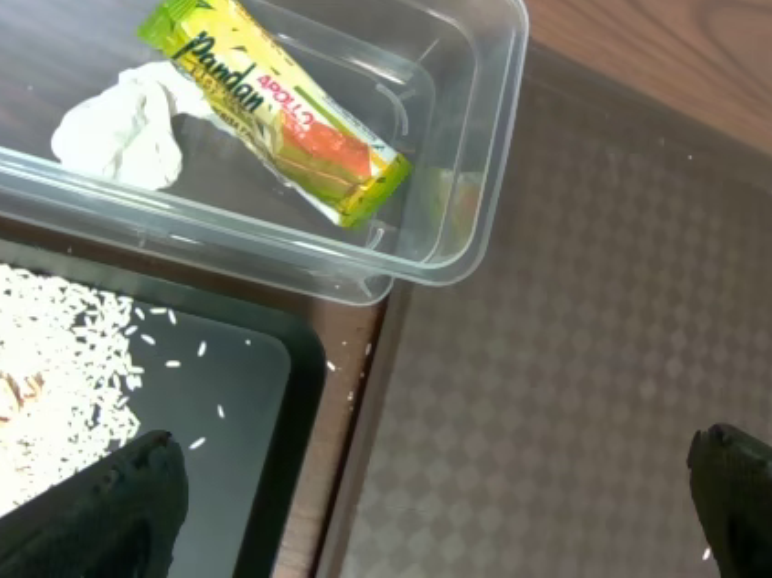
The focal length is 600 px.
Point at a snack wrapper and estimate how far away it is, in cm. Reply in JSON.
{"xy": [275, 99], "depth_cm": 29.1}
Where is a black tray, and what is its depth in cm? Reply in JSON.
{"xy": [257, 423], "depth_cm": 28.4}
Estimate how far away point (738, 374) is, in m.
0.395
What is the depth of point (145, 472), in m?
0.083
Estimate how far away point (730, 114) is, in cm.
43.2
